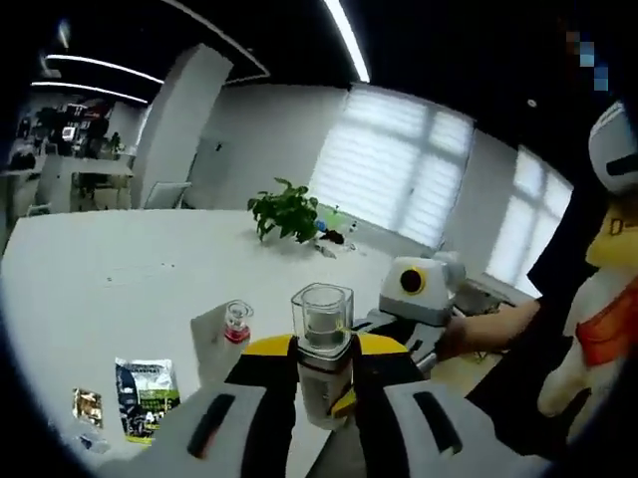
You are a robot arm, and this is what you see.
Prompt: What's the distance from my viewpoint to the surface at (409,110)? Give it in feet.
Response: 6.9 feet.

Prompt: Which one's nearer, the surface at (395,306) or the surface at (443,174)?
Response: The surface at (395,306).

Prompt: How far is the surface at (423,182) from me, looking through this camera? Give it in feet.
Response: 7.2 feet.

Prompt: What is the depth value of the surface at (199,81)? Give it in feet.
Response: 6.1 feet.

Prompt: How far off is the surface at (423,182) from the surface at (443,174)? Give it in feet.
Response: 0.9 feet.

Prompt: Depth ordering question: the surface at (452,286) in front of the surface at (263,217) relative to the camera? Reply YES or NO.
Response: YES.

